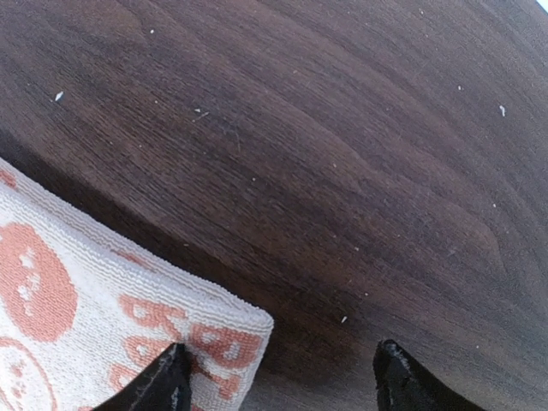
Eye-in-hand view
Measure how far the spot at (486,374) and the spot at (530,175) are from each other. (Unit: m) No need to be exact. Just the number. 0.11
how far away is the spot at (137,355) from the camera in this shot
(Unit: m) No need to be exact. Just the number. 0.09
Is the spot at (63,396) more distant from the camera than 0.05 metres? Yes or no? yes
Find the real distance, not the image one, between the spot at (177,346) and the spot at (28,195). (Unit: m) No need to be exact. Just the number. 0.09
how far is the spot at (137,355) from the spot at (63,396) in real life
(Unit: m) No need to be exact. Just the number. 0.05
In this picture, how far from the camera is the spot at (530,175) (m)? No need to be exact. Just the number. 0.12
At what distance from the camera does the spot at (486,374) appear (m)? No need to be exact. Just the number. 0.11
